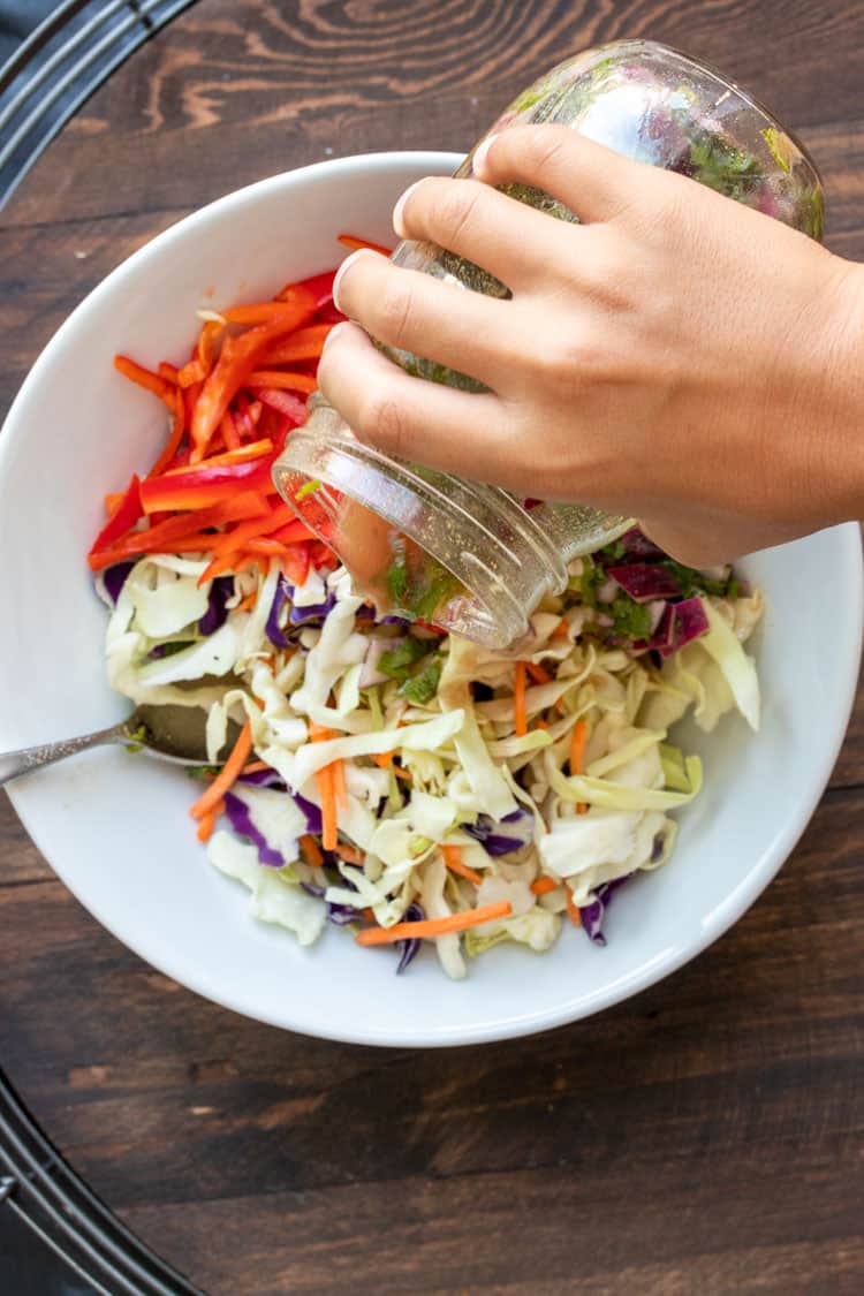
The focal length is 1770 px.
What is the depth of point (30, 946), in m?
0.536
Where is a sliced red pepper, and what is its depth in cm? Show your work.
Location: (181, 529)
Opposite edges: (92, 559), (266, 500)
Apparent size = √((266 − 92)² + (559 − 500)²) = 184 px
Real size ≈ 5.1 cm
Depth = focal length × real size / apparent size = 1770 × 5.1 / 184 = 49.1 cm
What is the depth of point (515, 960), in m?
0.501
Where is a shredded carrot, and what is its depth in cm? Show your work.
Location: (436, 925)
Opposite edges: (356, 941), (512, 909)
Apparent size = √((512 − 356)² + (941 − 909)²) = 159 px
Real size ≈ 4.4 cm
Depth = focal length × real size / apparent size = 1770 × 4.4 / 159 = 49.0 cm
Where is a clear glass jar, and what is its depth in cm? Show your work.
Location: (480, 522)
Opposite edges: (377, 605), (709, 72)
Apparent size = √((709 − 377)² + (605 − 72)²) = 628 px
Real size ≈ 14.6 cm
Depth = focal length × real size / apparent size = 1770 × 14.6 / 628 = 41.1 cm
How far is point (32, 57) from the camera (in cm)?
54.1
